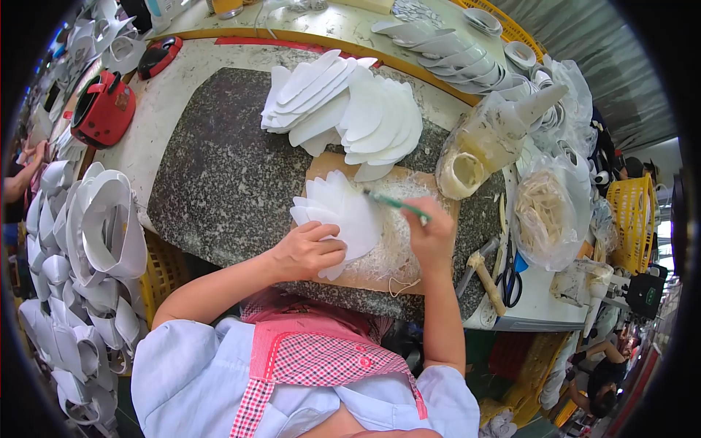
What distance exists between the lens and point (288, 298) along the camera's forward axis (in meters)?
0.423

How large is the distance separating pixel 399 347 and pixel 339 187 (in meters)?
0.661

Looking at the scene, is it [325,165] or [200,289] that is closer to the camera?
[200,289]

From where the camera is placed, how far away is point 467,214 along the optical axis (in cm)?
39.8

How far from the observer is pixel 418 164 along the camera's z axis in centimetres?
38.6

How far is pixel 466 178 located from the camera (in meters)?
0.362

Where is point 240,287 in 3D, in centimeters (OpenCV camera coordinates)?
(-14.8, 8.8, 28.3)

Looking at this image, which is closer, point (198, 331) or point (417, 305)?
point (198, 331)

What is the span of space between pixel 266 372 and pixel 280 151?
0.324 metres

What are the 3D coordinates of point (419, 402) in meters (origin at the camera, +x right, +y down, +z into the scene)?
(0.086, 0.210, 0.193)

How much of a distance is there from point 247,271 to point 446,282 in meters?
0.281

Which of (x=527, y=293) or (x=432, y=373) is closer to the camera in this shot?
(x=432, y=373)

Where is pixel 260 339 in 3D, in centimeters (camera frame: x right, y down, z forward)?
(-9.7, 12.9, 21.8)

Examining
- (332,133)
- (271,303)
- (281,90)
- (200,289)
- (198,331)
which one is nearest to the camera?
(198,331)

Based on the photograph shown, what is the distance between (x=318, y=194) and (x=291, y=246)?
3.91 inches

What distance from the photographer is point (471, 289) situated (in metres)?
0.396

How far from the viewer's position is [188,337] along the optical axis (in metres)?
0.184

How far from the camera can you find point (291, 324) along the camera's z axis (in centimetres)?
28.3

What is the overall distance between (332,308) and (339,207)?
8.11 inches

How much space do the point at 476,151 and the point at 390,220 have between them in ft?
0.661

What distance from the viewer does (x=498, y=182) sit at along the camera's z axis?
41.0 cm

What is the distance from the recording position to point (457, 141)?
13.77 inches

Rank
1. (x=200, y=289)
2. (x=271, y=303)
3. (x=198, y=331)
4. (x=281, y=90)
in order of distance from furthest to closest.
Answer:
1. (x=271, y=303)
2. (x=281, y=90)
3. (x=200, y=289)
4. (x=198, y=331)
